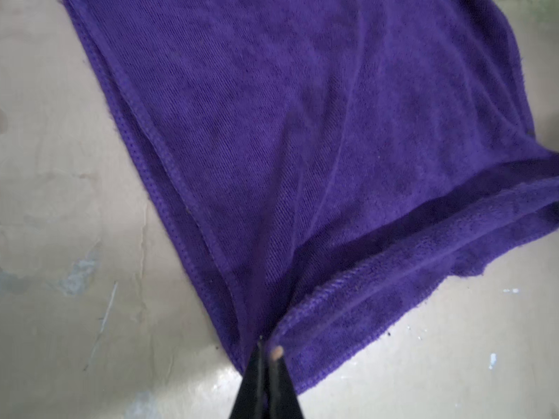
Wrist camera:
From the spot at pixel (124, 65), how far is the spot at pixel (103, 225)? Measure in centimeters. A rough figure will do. The direct distance between the spot at pixel (124, 65) and the spot at pixel (103, 225) works out to 8 centimeters.
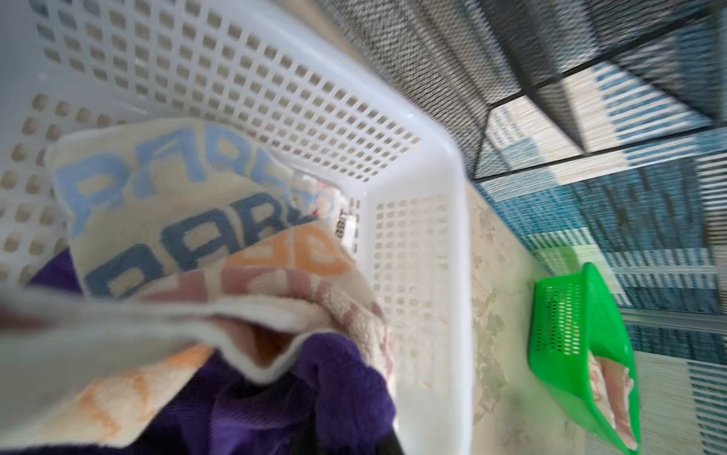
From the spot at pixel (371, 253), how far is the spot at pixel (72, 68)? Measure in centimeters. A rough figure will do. The direct distance between the spot at pixel (371, 253) and the spot at pixel (72, 68) works out to 26 centimeters.
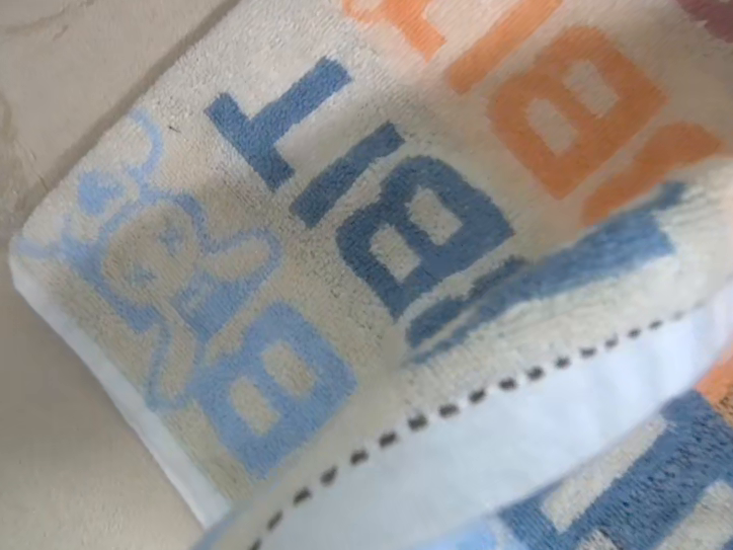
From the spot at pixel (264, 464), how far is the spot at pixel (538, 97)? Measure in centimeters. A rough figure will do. The direct distance between the spot at pixel (264, 464) and the spot at pixel (538, 97) works out to 13 centimeters.
